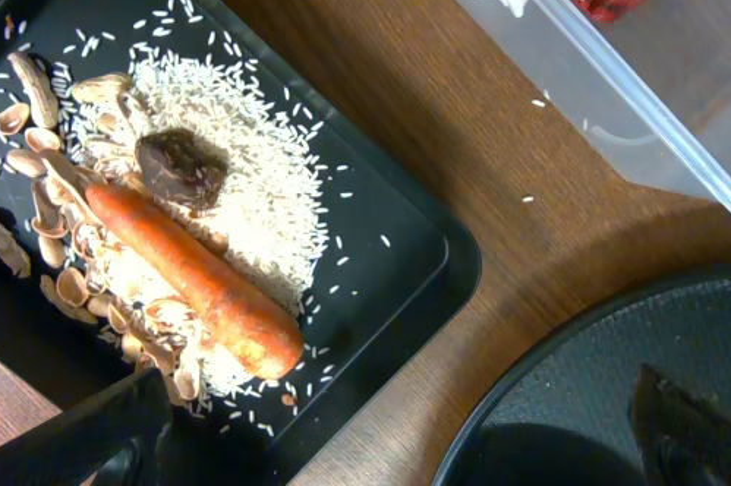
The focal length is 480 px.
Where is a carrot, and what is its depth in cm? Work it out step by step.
Location: (251, 325)
Opposite edges: (103, 185), (293, 365)
Apparent size = sqrt((293 - 103)^2 + (365 - 185)^2) = 262 px
True size ≈ 12.7 cm
Depth = focal length * true size / apparent size = 480 * 12.7 / 262 = 23.3 cm
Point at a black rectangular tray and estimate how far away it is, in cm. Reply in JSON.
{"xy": [407, 281], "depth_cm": 25.3}
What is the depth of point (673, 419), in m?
0.08
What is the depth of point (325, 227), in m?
0.25
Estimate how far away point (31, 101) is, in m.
0.23
